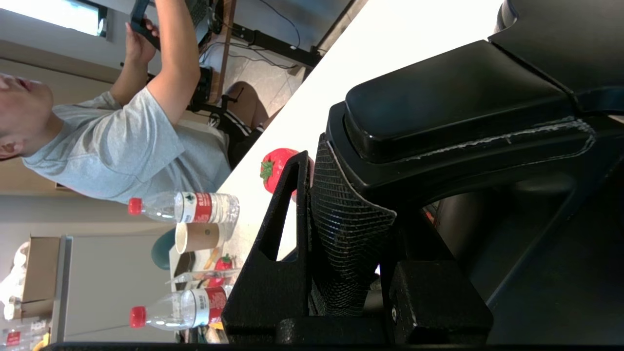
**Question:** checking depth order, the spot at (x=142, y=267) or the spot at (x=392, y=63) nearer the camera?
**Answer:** The spot at (x=392, y=63), by the look of it.

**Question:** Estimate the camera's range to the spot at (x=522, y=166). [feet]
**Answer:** It's roughly 0.3 ft from the lens.

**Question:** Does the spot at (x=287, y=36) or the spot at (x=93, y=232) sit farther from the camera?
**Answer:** the spot at (x=93, y=232)

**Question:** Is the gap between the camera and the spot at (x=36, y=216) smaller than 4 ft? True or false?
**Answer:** false

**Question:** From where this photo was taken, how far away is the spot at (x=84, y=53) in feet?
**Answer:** Roughly 9.1 ft from the viewpoint.

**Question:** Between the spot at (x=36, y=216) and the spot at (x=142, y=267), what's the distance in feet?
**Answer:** It comes to 2.3 ft.

